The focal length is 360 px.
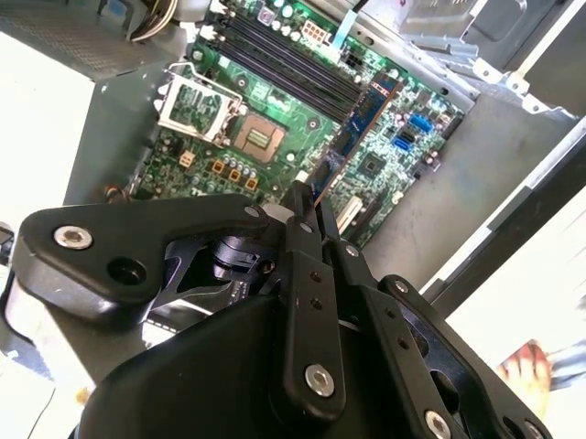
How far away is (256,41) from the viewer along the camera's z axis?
305 millimetres

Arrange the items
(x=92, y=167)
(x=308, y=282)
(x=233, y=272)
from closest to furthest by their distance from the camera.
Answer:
1. (x=308, y=282)
2. (x=233, y=272)
3. (x=92, y=167)

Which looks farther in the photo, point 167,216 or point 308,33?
point 308,33

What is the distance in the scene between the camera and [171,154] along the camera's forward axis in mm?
358

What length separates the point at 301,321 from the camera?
0.075 metres

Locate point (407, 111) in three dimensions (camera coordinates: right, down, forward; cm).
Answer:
(10.7, -9.9, 33.2)

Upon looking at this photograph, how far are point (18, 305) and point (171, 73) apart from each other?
271mm

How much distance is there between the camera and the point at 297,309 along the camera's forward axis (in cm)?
7.7

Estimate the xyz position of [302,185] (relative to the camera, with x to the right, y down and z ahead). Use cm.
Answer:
(0.5, -1.5, 15.8)

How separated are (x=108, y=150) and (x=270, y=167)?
0.150 meters

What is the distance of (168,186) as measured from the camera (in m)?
0.375

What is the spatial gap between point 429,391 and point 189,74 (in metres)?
0.310

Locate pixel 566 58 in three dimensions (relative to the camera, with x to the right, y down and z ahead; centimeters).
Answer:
(19.5, -11.4, 25.5)

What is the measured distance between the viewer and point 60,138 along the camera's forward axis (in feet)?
0.684

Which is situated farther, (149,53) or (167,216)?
(149,53)

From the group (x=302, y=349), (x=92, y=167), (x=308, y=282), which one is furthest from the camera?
(x=92, y=167)

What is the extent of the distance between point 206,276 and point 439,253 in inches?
9.10

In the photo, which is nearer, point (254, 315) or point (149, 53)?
point (254, 315)

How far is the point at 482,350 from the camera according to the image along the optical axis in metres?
0.519

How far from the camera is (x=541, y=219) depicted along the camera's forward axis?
21.0 cm

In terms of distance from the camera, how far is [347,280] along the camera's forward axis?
0.350ft

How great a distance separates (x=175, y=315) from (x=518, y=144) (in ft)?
0.924

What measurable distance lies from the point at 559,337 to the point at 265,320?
891 mm
